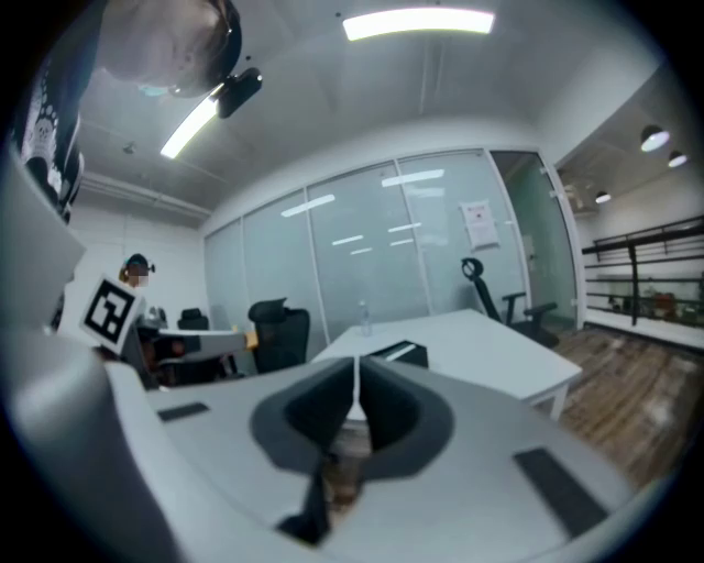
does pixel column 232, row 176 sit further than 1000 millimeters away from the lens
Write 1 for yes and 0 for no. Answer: 1
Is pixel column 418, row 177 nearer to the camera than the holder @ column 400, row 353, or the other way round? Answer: The holder @ column 400, row 353.
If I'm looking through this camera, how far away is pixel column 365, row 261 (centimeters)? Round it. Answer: About 165 centimeters.
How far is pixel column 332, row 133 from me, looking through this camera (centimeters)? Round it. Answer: About 178 centimeters.
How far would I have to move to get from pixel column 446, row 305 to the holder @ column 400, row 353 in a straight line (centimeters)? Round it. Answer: About 115 centimeters.
